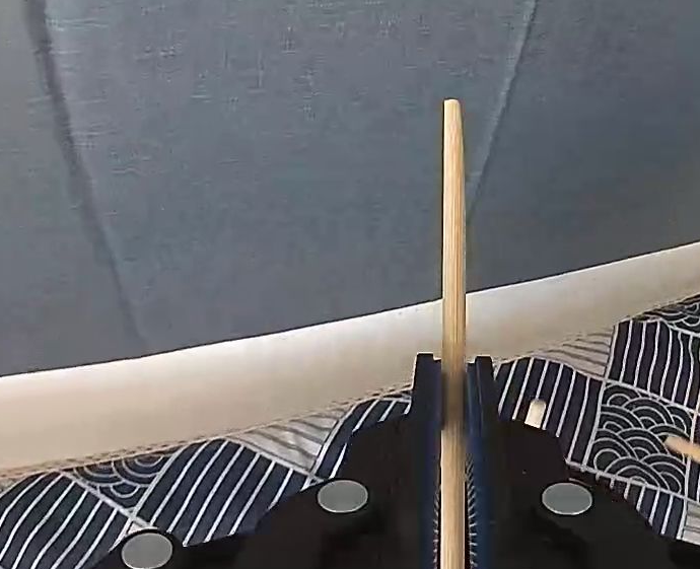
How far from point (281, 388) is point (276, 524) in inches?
12.36

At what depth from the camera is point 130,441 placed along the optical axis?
35.1cm

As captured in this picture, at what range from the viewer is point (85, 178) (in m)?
0.25

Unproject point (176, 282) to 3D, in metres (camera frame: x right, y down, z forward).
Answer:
(-0.094, 0.000, 0.328)

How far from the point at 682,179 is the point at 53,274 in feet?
1.34

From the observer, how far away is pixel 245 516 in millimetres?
326

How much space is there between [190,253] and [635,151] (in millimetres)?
271

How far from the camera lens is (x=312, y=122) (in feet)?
0.88

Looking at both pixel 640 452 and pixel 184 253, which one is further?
pixel 640 452

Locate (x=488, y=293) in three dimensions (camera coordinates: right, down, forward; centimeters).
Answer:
(9.7, 0.7, 43.4)

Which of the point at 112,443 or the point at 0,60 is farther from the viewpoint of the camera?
the point at 112,443

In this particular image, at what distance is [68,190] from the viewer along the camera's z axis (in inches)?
10.10

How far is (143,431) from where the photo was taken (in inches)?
14.01

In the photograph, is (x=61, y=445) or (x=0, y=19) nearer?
(x=0, y=19)

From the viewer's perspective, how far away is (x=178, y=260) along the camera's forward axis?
1.031ft

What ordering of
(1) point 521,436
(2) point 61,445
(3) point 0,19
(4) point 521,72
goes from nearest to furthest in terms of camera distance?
(1) point 521,436, (3) point 0,19, (4) point 521,72, (2) point 61,445

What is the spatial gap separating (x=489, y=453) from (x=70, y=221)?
243 mm

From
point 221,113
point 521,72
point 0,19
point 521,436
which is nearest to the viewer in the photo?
point 521,436

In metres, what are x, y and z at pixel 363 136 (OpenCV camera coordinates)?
(0.006, -0.068, 0.284)

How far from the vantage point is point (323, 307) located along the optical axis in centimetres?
38.9

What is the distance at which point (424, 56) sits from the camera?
0.26 meters

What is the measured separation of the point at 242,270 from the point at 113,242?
2.96 inches

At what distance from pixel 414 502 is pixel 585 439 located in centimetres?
32.9
